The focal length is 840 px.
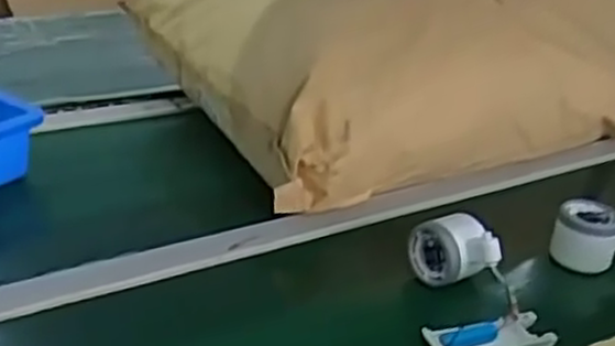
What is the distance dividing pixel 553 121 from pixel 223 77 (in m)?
0.374

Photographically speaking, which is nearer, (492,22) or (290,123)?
(290,123)

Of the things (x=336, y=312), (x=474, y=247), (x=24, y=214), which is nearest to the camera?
(x=474, y=247)

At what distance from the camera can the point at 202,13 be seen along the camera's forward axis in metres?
1.004

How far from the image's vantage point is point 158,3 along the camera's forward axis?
1.051 m

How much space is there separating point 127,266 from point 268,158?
0.590 ft

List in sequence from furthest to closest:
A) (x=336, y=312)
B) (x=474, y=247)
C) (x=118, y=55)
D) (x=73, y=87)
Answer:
(x=118, y=55) → (x=73, y=87) → (x=336, y=312) → (x=474, y=247)

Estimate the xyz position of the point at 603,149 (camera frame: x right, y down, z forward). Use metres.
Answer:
(0.382, -0.031, 1.081)

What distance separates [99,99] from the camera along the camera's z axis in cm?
108.2

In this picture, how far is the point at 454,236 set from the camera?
72.7cm

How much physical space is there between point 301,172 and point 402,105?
0.422ft

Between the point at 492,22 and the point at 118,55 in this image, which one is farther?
the point at 118,55

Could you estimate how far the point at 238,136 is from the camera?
0.887 metres

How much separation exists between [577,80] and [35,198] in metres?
0.620

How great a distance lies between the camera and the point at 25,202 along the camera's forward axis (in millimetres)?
890

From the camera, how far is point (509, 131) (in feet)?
3.030

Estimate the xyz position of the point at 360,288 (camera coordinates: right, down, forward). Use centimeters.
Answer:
(5.1, 11.1, 80.5)

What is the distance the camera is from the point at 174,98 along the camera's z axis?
1.087 m

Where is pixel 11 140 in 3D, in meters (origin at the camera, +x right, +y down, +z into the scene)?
(-0.293, -0.032, 0.824)

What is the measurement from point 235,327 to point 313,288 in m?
0.088

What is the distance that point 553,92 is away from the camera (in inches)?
36.95

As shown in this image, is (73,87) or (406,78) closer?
(406,78)

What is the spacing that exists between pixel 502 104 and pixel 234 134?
292mm
